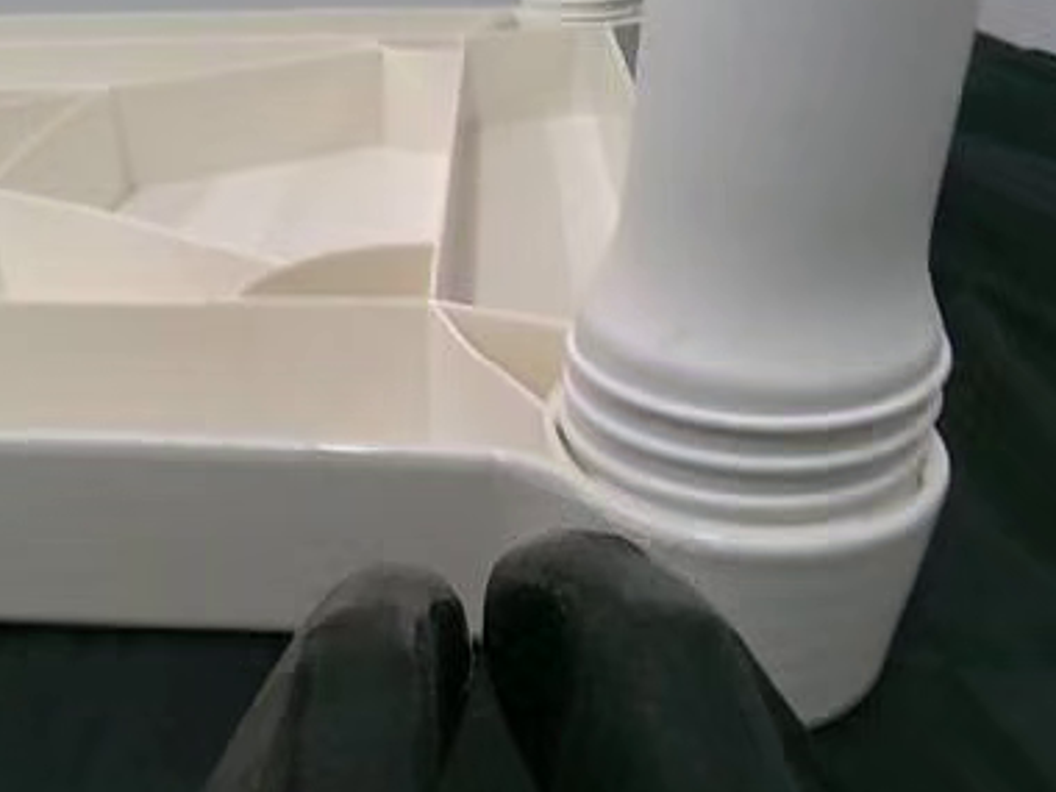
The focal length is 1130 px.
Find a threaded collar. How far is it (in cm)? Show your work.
Position in the image: (760, 412)
Endpoints: (559, 411), (933, 439)
Span in the image = sqrt((933 - 559)^2 + (439 - 411)^2) = 375 px
Real span ≈ 4.0 cm
Distance from the camera = focal length * real span / span in the image = 1130 * 4.0 / 375 = 12.1 cm
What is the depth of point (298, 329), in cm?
15.2
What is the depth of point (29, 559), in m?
0.148
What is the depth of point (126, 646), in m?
0.156
